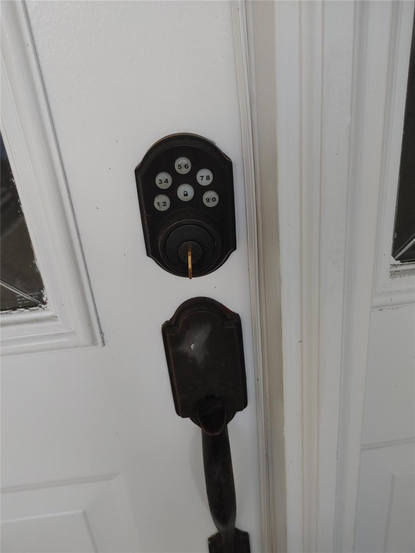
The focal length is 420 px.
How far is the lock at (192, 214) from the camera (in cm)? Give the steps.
Edges: (185, 132), (185, 277)
Actual span ≈ 11.7 cm
Span in the image = 277 - 132 = 145 px
Distance from the camera = focal length · actual span / span in the image = 420 · 11.7 / 145 = 33.9 cm
